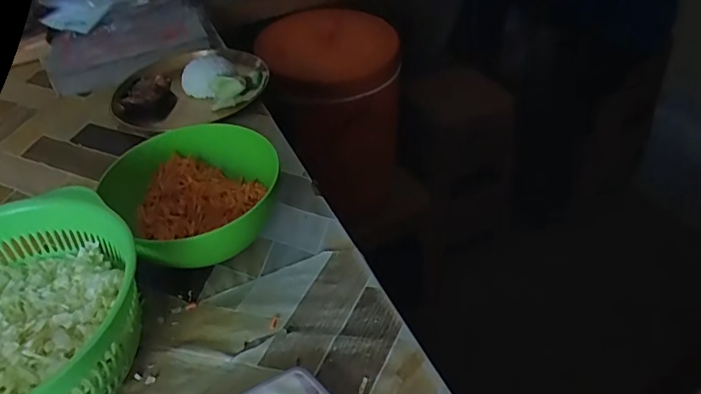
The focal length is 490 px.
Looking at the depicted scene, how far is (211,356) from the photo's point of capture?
0.444m

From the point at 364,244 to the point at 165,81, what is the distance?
2.969ft

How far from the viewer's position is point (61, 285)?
418mm

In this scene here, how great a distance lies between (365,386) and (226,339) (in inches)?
5.48

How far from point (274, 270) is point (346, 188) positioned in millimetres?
896

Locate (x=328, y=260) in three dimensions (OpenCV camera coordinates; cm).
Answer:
(-2.3, 6.7, 51.7)

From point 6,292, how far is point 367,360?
32.1 cm

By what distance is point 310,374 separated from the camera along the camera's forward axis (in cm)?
40.7

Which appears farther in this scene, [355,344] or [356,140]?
[356,140]

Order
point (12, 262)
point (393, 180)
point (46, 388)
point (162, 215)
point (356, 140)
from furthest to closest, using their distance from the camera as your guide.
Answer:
point (393, 180)
point (356, 140)
point (162, 215)
point (12, 262)
point (46, 388)

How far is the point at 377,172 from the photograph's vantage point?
138.7cm

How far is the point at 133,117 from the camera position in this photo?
28.93 inches

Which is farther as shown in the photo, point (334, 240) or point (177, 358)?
point (334, 240)

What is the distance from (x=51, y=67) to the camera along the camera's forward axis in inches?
36.45

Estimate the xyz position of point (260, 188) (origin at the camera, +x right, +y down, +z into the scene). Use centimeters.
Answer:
(-10.2, -0.9, 54.9)

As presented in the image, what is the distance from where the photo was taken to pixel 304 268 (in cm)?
51.2

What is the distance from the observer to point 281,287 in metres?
0.497

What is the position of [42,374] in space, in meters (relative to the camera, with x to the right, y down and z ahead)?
(-0.229, 0.132, 0.362)

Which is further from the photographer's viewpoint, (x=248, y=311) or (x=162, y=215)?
(x=162, y=215)

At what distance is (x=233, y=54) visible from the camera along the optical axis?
31.32 inches

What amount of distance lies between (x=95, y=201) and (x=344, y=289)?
0.807 feet

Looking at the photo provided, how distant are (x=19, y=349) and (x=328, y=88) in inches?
31.80

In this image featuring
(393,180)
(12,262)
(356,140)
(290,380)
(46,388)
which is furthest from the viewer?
(393,180)
